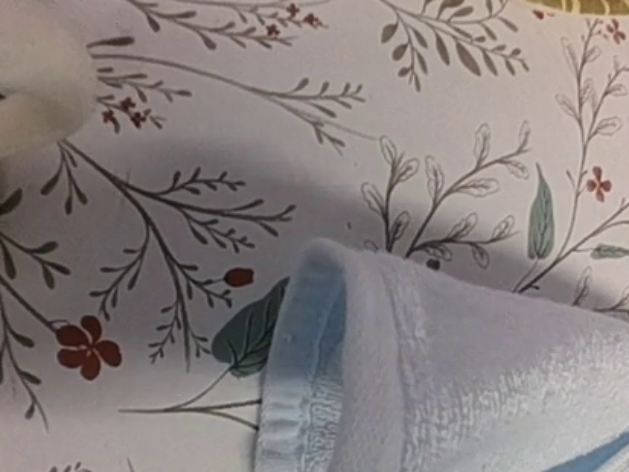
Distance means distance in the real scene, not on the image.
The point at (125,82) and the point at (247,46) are 0.038 meters apart.
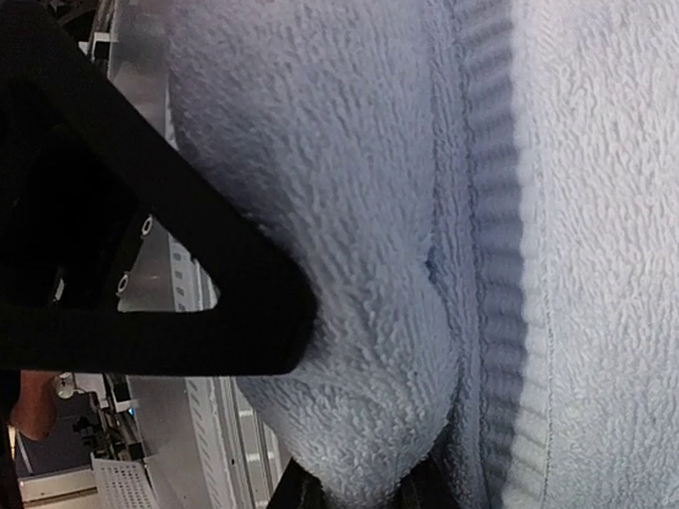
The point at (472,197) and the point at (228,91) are 0.054 meters apart.
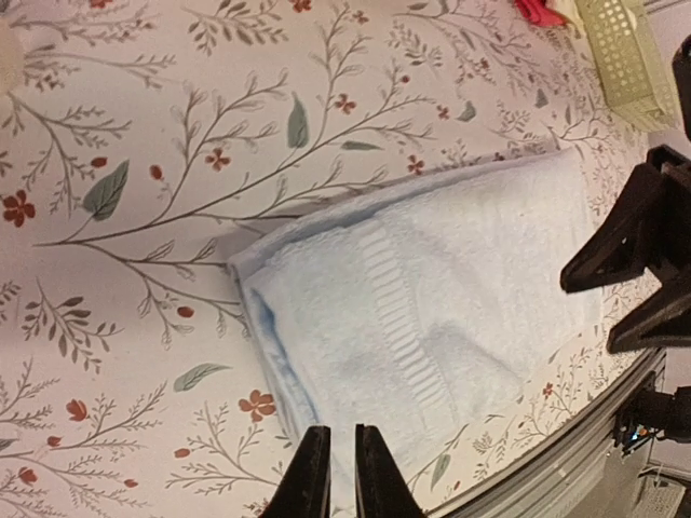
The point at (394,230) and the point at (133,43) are 0.184 meters apart.
